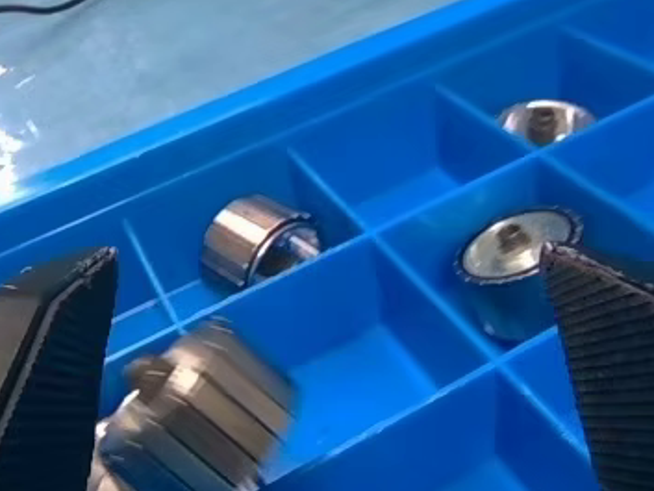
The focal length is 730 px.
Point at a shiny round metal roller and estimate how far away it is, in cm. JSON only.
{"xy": [260, 238], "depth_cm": 20.0}
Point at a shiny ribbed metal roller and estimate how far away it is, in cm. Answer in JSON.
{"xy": [189, 438], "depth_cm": 13.0}
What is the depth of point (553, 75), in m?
0.24
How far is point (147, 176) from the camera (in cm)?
20.0
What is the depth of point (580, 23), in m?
0.23
